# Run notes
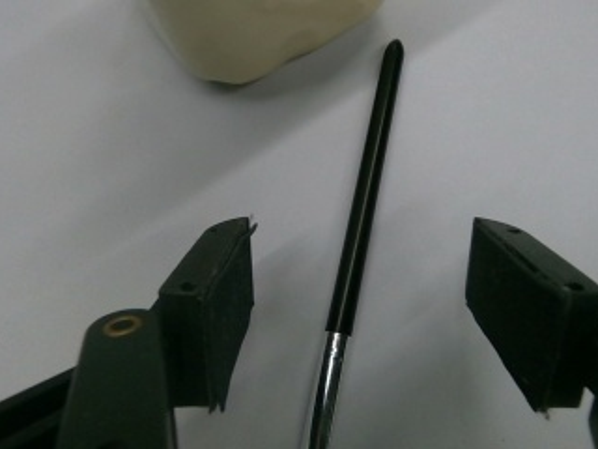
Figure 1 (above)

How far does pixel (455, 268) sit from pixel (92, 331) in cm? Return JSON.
{"result_cm": 9.6}
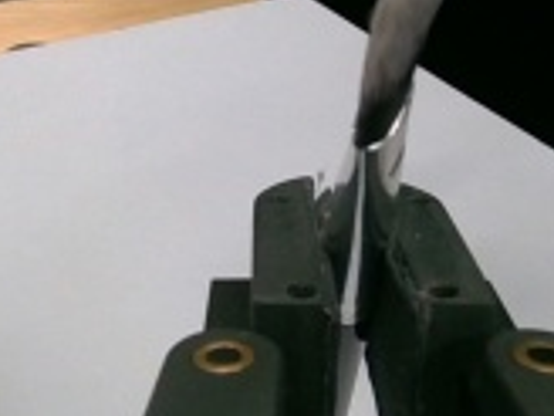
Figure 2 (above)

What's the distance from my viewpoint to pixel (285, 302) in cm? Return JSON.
{"result_cm": 8.1}
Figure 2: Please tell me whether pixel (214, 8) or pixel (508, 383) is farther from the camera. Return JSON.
{"result": "pixel (214, 8)"}
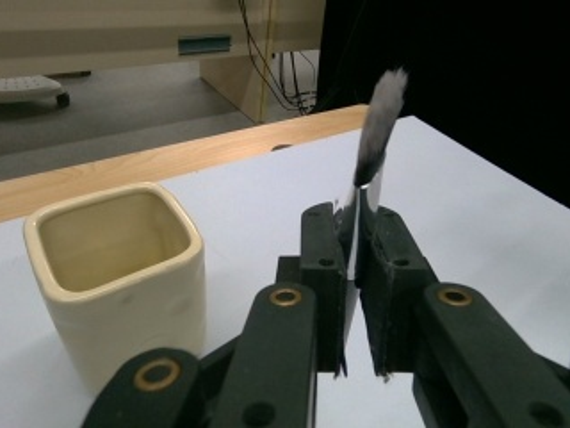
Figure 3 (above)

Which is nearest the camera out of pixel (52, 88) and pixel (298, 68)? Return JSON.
{"result": "pixel (52, 88)"}
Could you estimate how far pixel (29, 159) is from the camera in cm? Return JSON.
{"result_cm": 143.1}
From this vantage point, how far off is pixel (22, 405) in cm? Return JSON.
{"result_cm": 24.9}
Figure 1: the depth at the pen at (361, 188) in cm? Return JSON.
{"result_cm": 12.5}
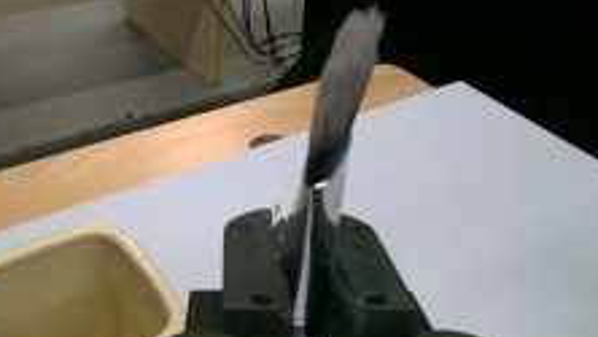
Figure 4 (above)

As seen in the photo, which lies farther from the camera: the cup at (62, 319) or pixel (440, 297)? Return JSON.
{"result": "pixel (440, 297)"}
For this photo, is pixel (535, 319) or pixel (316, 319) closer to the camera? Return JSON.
{"result": "pixel (316, 319)"}
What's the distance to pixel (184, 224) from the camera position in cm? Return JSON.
{"result_cm": 42.6}
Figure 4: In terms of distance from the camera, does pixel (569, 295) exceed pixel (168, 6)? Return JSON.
{"result": false}
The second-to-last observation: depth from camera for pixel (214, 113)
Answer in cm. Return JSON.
{"result_cm": 187.0}
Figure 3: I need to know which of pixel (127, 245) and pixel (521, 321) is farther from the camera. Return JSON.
{"result": "pixel (521, 321)"}
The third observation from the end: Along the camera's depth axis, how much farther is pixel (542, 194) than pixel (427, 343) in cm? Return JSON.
{"result_cm": 40.9}
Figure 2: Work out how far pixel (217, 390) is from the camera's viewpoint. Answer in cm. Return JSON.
{"result_cm": 6.7}
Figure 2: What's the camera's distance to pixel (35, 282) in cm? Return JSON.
{"result_cm": 32.2}
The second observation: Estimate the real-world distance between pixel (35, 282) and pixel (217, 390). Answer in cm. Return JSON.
{"result_cm": 27.4}
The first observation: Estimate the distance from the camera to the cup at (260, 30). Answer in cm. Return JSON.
{"result_cm": 11.9}
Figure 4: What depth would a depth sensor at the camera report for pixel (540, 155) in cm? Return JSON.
{"result_cm": 59.0}
